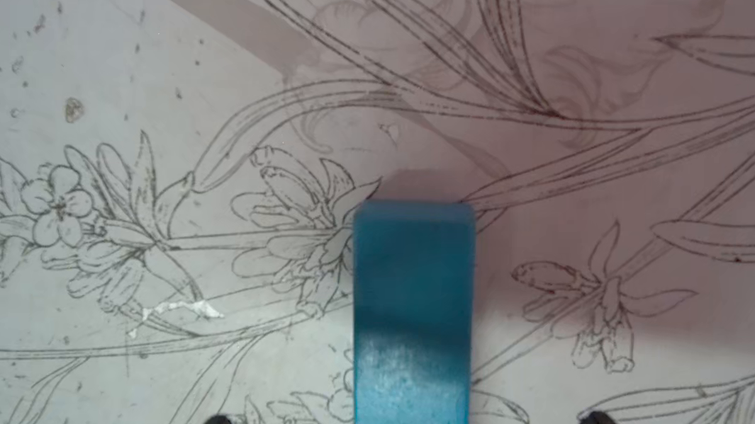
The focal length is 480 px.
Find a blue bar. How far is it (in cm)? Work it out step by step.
Pixel: (411, 241)
Endpoints: (354, 380), (468, 383)
Size in the image = sqrt((468 - 354)^2 + (383 - 380)^2) = 114 px
Real size ≈ 2.9 cm
Depth = focal length * real size / size in the image = 480 * 2.9 / 114 = 12.2 cm
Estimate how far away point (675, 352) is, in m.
0.130
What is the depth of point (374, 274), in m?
0.116
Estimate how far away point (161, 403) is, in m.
0.143
